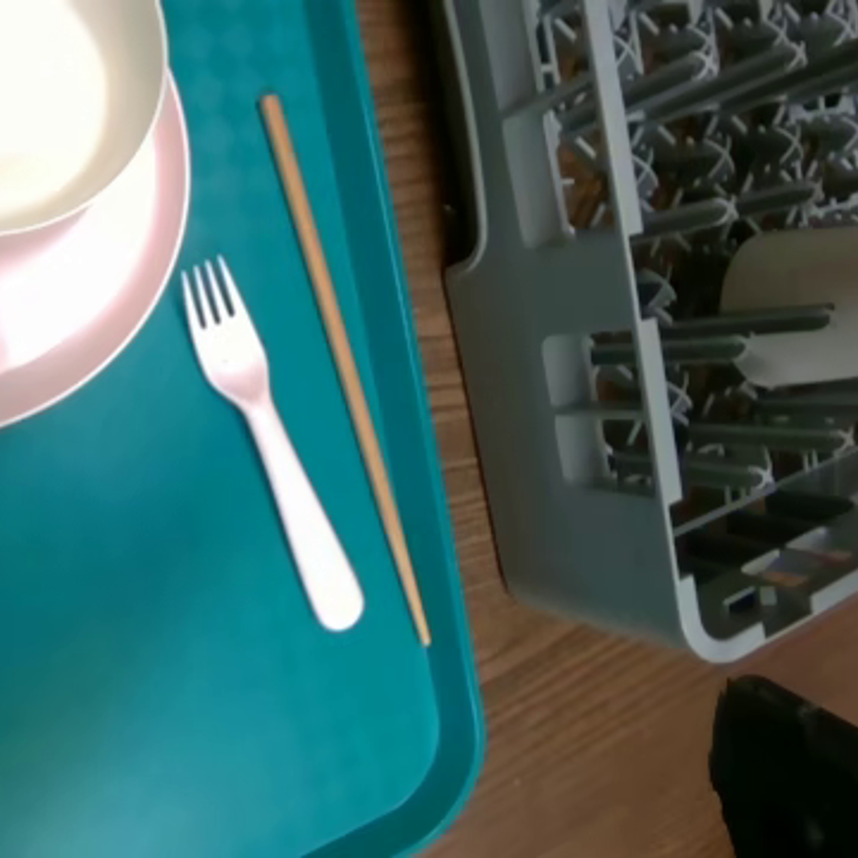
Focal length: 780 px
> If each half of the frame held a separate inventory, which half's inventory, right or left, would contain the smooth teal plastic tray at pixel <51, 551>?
Left
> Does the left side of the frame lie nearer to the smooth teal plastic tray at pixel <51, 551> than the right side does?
Yes
